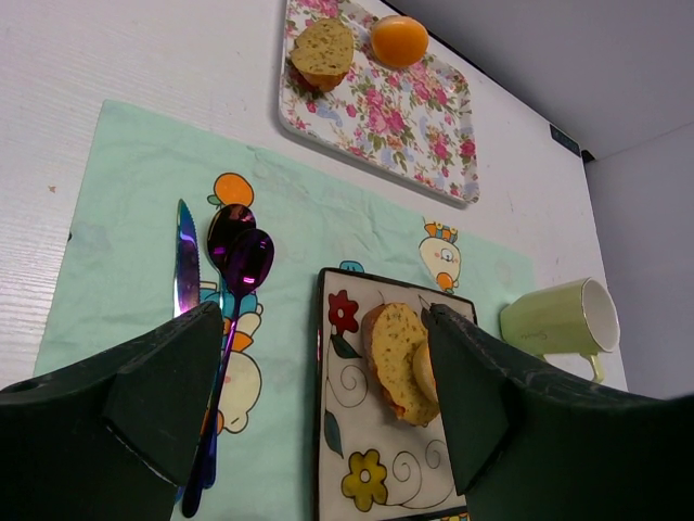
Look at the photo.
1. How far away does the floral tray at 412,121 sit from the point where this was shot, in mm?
Close to 536 millimeters.
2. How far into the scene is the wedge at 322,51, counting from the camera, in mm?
The wedge at 322,51 sits about 432 millimeters away.
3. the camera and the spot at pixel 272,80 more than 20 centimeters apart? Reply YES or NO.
YES
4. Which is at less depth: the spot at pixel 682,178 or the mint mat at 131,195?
The mint mat at 131,195 sits closer.
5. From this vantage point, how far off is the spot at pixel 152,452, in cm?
Looks like 9.5 centimeters.
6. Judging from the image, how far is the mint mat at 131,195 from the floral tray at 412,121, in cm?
Estimated: 35.7 centimeters.
